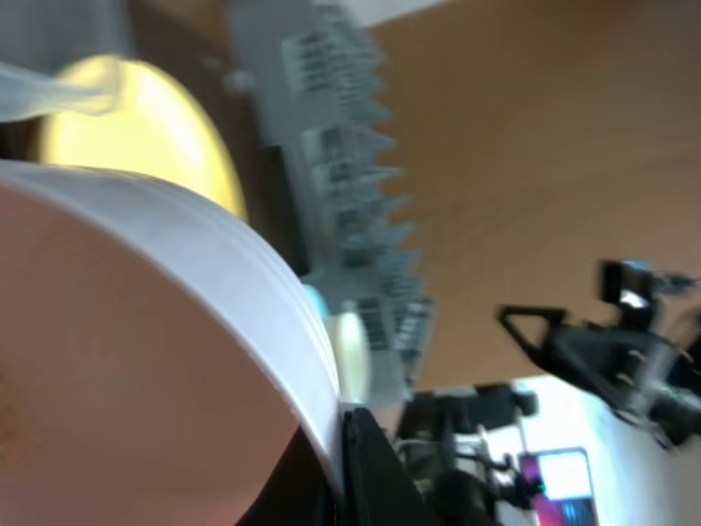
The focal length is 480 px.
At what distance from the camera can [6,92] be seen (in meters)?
0.17

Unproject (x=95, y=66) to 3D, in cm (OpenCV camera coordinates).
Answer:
(-14.7, -11.4, 26.7)

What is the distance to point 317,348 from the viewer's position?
0.09 m

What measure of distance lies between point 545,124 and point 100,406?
100.0 centimetres

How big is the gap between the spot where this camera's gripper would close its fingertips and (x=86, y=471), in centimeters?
7.7

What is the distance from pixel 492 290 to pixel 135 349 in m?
0.98

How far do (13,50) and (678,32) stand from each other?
105.7 centimetres

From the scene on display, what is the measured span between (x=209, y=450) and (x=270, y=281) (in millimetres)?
61

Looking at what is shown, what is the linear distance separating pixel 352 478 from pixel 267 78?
49.8 cm

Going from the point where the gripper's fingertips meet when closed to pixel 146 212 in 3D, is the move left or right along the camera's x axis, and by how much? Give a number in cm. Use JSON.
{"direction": "left", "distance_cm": 2.8}

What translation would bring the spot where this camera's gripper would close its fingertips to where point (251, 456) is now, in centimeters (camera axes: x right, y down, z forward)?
(-2.0, 1.5, 2.3)

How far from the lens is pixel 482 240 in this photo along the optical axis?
101.8 centimetres

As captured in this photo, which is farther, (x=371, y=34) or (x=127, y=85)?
(x=371, y=34)

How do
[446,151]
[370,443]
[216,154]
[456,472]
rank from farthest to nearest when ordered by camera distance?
[446,151] > [456,472] > [216,154] > [370,443]

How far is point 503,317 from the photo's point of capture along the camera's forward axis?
494 mm

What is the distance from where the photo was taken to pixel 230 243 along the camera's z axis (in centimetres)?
8.6

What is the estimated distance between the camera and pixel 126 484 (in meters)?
0.13

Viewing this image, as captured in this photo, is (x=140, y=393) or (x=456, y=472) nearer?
(x=140, y=393)

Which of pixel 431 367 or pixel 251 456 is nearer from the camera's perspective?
pixel 251 456

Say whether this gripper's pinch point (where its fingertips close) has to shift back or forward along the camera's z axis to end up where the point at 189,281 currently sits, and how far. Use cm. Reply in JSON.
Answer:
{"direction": "back", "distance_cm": 2.9}

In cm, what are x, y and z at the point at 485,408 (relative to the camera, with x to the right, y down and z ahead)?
(76.5, 82.7, 272.3)

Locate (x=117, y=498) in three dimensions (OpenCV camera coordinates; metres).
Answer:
(-0.063, 0.063, 0.124)

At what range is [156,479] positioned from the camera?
0.415 ft

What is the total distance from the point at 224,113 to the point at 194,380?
384 millimetres

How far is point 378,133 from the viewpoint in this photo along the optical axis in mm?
1014

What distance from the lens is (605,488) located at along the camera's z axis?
256.6 cm

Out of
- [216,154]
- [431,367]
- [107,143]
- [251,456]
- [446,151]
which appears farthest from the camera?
[431,367]
